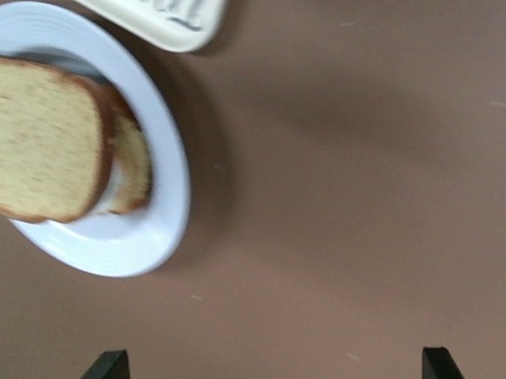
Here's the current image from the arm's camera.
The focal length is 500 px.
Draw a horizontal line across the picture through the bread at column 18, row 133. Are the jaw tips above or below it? Below
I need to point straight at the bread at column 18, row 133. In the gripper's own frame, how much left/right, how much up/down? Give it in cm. Left by 18.7 centimetres, up by 6.8 centimetres
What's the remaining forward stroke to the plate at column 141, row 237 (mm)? 224 millimetres
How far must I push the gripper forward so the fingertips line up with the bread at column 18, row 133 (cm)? 18.3 centimetres
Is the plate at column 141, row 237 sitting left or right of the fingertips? Left
